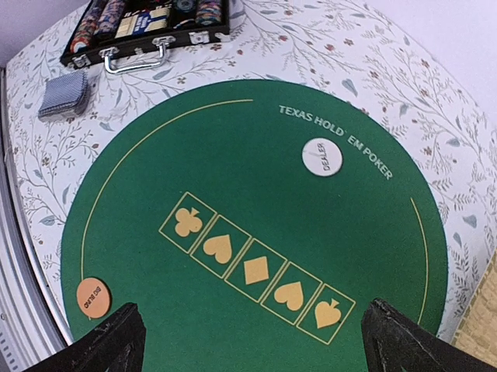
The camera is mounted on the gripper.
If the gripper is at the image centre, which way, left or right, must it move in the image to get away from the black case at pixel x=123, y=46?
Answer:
right
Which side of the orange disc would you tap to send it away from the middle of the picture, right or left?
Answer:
right
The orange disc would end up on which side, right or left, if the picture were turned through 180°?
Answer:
right
